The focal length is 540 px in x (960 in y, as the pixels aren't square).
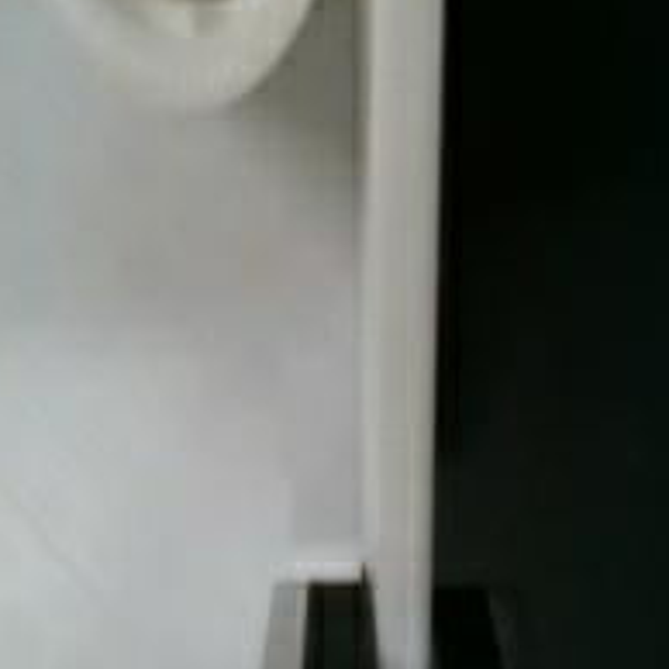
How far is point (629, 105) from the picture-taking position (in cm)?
10.4

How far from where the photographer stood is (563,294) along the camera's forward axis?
111 millimetres

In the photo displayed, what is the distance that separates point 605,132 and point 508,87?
0.020 metres

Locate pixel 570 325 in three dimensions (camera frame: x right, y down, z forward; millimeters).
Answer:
(49, -1, 112)

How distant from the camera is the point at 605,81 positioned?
0.337 feet

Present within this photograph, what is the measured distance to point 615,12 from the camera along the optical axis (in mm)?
100

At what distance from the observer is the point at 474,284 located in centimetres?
11.0

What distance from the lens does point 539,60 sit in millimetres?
102

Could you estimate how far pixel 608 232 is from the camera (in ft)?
0.355

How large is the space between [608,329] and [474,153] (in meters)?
0.037

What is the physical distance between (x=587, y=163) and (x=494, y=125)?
19mm

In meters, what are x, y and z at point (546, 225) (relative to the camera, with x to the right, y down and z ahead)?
(0.043, -0.012, 0.108)

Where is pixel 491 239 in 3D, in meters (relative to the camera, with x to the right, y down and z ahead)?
(0.031, -0.011, 0.108)

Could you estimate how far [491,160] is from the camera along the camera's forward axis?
0.344 feet

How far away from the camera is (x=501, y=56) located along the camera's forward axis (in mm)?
101
